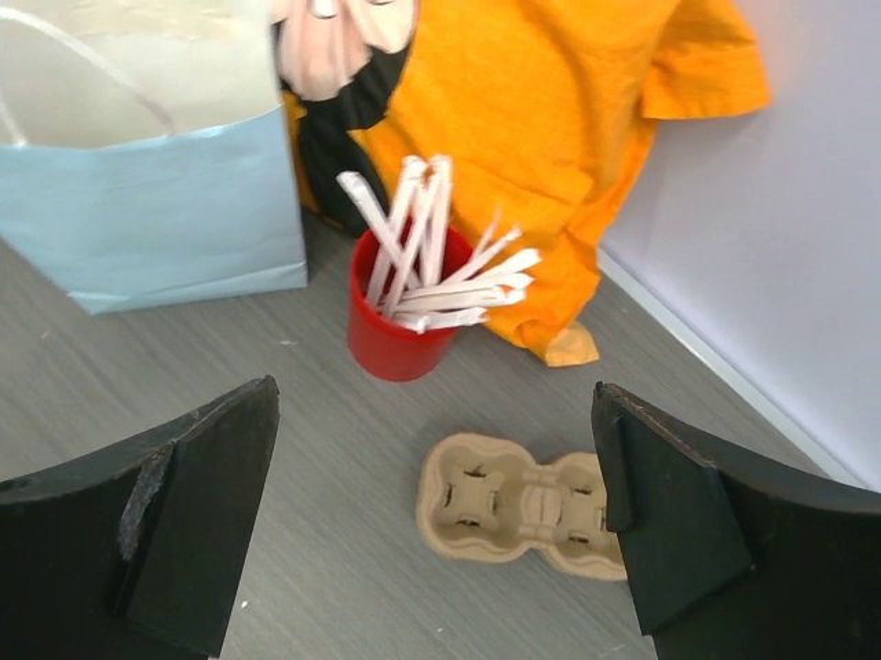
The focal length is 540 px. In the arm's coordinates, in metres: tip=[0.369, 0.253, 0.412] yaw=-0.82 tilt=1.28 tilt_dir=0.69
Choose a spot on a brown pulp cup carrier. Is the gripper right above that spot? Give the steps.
Brown pulp cup carrier: pixel (490, 505)
Spot straight below the gripper: (359, 506)
Offset right in the picture ≈ 0.120 m
Offset up in the picture ≈ 0.001 m
Picture right, in the arm's axes = (cos(yaw), sin(yaw)) = (cos(-0.82), sin(-0.82)) = (0.682, -0.731)
Picture up, in the arm's axes = (-sin(yaw), cos(yaw)) = (0.731, 0.682)
Move = offset right · picture right + offset up · picture up = 0.120 · (0.682, -0.731) + 0.001 · (0.731, 0.682) = (0.083, -0.087) m
Target = tip + move = (0.369, 0.253) + (0.083, -0.087) = (0.452, 0.166) m
Length of the move = √(0.083² + (-0.087)²) = 0.120 m
Lined up (within 0.02 m)? 0.120 ≥ 0.02, so no
